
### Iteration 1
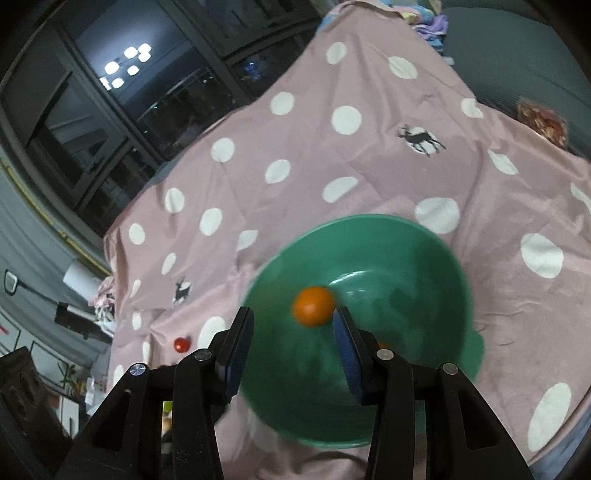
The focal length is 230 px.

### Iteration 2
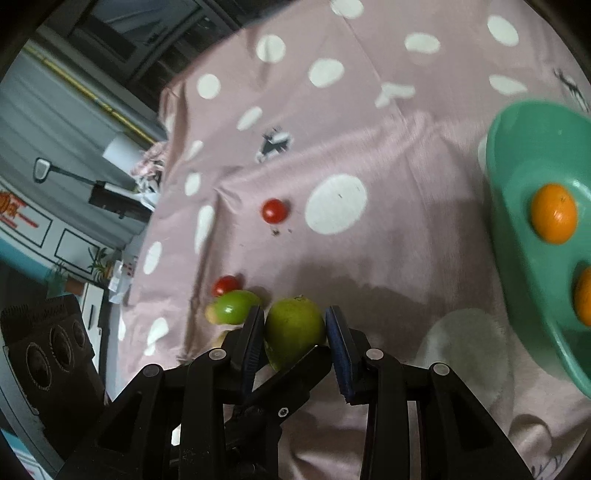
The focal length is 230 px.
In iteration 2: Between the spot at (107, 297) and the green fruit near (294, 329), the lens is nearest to the green fruit near (294, 329).
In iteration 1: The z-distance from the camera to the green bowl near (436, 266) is 16.2 centimeters.
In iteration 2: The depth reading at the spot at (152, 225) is 45.1 centimeters.
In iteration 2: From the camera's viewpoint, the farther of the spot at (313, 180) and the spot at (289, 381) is the spot at (313, 180).
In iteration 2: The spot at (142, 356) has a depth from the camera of 27.7 centimeters.
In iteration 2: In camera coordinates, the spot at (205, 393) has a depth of 5.5 centimeters.
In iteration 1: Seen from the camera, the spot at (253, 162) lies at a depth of 51.0 centimeters.
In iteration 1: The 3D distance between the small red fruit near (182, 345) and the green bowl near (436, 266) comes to 37.5 centimeters.
